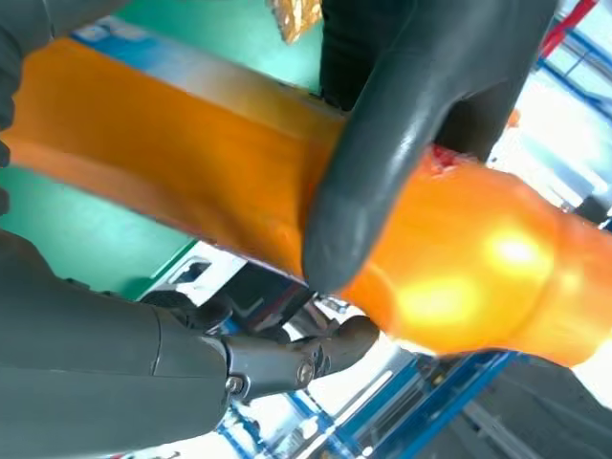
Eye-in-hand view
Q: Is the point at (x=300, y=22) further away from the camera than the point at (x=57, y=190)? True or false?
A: true
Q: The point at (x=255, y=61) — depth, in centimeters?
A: approximately 52.7 centimeters
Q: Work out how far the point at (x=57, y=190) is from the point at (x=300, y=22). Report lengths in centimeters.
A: approximately 34.0 centimeters
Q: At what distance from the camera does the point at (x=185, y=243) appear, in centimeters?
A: approximately 82.7 centimeters
